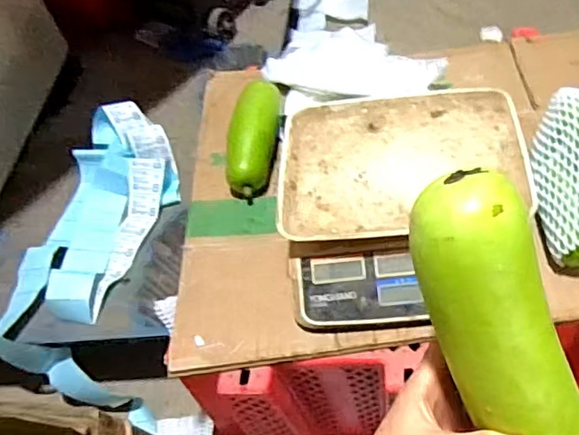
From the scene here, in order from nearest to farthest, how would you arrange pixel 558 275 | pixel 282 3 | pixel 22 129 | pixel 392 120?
1. pixel 558 275
2. pixel 392 120
3. pixel 22 129
4. pixel 282 3

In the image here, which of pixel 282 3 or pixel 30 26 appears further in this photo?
pixel 282 3

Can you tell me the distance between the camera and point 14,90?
1.06 m

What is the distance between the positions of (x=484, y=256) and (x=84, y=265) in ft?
2.48

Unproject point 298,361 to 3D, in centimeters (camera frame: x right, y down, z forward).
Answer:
(1.3, 15.5, 59.2)

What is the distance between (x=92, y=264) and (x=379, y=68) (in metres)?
0.53

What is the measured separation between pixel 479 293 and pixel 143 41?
1.14 meters

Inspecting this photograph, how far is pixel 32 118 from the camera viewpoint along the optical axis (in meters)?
1.13

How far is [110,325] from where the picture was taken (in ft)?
2.85

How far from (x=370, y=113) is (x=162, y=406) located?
21.37 inches

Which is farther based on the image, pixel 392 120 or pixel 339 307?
pixel 392 120

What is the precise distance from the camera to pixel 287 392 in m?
0.63

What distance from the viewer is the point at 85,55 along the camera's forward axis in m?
1.25

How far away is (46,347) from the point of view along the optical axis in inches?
34.34

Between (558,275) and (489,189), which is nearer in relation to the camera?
(489,189)

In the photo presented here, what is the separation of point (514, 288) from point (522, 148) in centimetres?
34.9

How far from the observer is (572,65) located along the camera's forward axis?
755mm

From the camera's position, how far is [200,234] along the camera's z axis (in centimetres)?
70.8

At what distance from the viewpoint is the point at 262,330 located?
61.4 cm

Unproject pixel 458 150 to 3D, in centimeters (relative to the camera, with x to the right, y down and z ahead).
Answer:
(19.6, -7.7, 60.2)

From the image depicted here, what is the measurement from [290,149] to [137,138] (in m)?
0.42

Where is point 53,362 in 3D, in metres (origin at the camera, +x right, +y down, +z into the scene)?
(-0.327, 0.211, 0.877)

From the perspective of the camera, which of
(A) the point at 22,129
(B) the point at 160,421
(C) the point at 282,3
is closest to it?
(B) the point at 160,421
